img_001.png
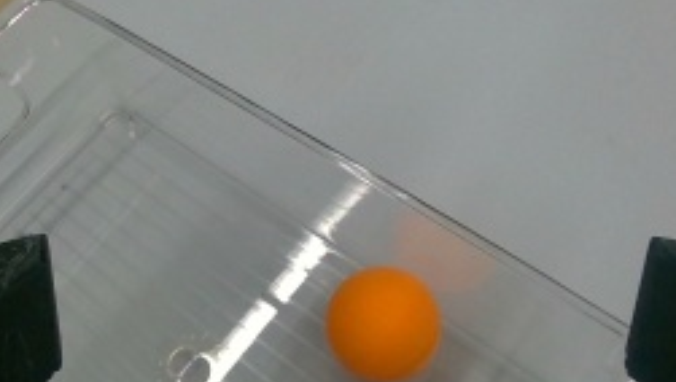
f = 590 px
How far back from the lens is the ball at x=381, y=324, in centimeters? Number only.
19
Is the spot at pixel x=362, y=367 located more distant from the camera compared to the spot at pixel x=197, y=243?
No.
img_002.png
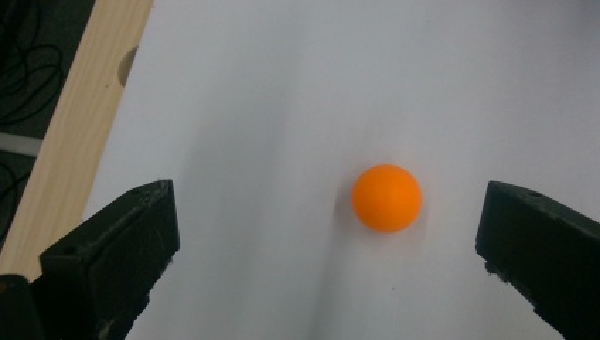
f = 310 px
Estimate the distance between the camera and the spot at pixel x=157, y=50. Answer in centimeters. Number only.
28
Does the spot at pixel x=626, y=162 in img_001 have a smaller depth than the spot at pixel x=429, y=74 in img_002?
No.
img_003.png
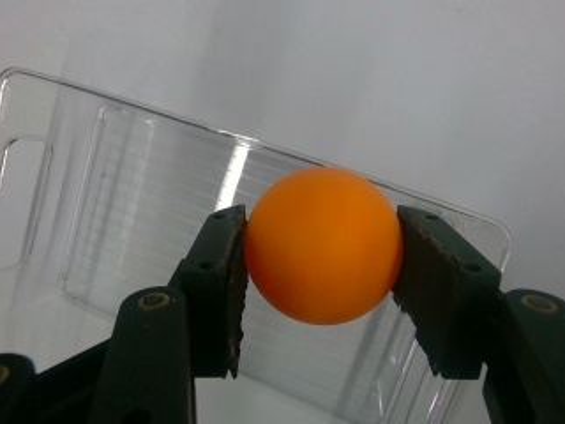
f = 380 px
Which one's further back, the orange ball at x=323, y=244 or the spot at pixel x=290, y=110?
spot at pixel x=290, y=110
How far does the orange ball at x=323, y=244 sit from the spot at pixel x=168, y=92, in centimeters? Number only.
23
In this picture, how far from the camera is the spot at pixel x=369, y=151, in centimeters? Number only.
24
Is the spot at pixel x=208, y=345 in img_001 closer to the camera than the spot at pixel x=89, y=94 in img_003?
Yes.
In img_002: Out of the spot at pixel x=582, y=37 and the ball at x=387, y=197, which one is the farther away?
spot at pixel x=582, y=37
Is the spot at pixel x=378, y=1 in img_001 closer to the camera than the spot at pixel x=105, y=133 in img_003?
No.
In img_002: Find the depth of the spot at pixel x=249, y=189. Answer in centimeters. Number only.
23
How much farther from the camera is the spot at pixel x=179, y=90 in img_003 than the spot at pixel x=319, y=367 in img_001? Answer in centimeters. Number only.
4
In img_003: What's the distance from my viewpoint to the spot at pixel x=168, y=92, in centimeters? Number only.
27
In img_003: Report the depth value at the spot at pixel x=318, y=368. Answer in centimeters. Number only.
25
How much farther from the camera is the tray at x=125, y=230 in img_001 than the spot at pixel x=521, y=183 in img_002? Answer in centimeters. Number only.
8
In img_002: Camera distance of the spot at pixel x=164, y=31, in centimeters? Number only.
28
